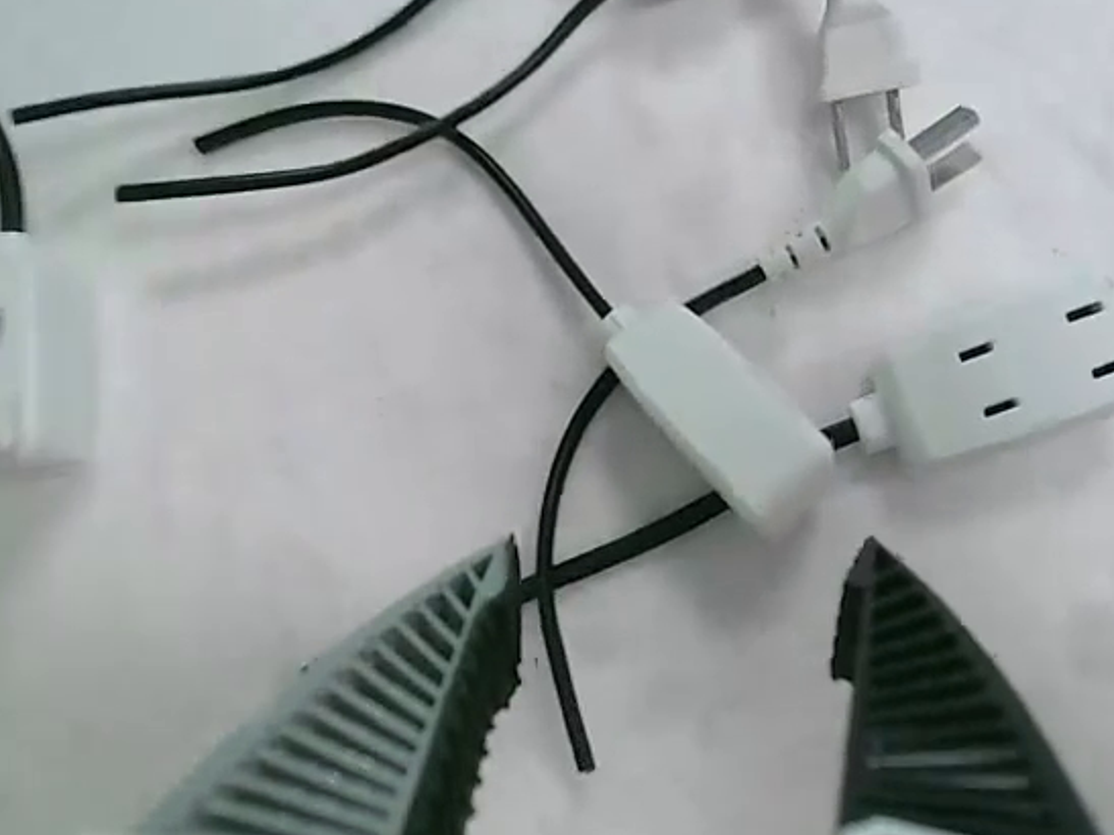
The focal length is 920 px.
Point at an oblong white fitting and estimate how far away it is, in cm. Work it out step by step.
Pixel: (717, 410)
Edges: (624, 308), (809, 506)
Size in pixels = sqrt((809 - 624)^2 + (506 - 308)^2) = 271 px
Actual size: about 5.4 cm
Distance = focal length * actual size / size in pixels = 920 * 5.4 / 271 = 18.3 cm
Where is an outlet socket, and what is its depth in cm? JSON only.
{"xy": [1017, 373], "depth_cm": 18.4}
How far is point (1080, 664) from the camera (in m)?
0.181
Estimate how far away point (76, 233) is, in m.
0.206
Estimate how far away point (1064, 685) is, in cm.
18.1
